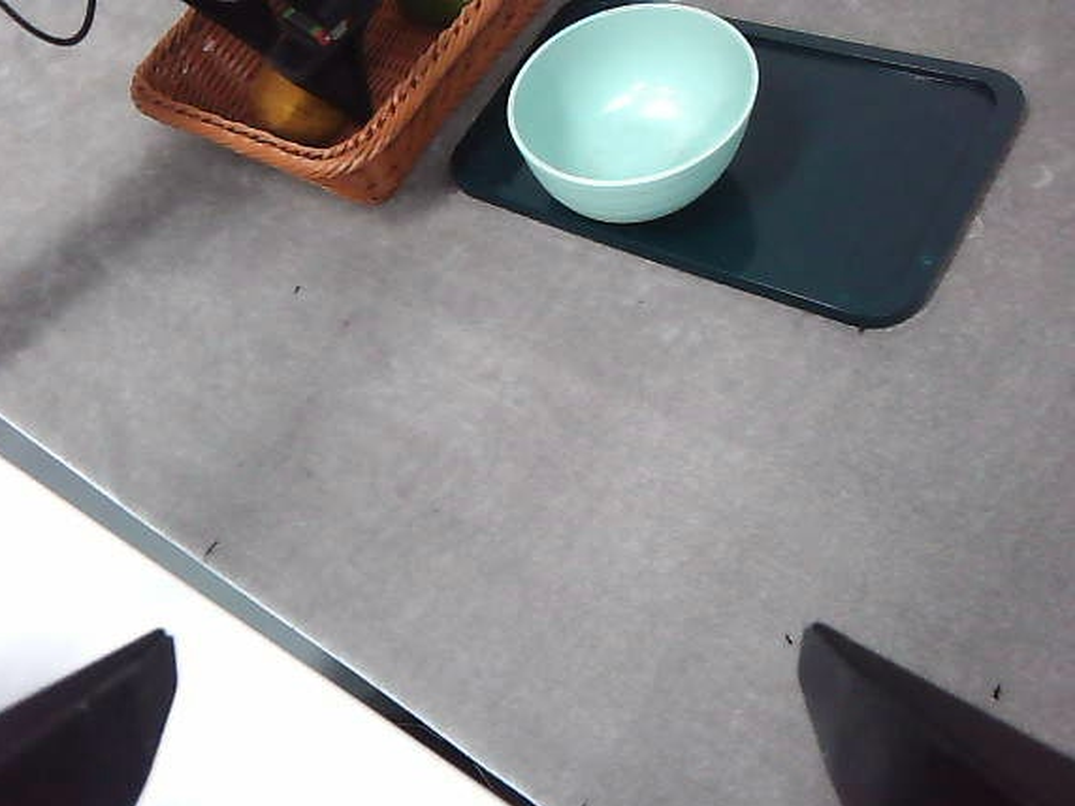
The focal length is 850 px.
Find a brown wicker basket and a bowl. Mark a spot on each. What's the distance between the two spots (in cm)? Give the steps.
Brown wicker basket: at (194, 80), depth ~ 53.4 cm
Bowl: at (629, 108), depth ~ 46.6 cm
Gap across the image ~ 26.4 cm
Depth gap = 53.4 - 46.6 = 6.8 cm
Distance = sqrt(gap across the image**2 + depth gap**2) = sqrt(26.4**2 + 6.8**2) = 27.3 cm
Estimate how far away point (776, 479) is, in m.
0.370
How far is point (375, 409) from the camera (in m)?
0.437
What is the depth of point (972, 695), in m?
0.315
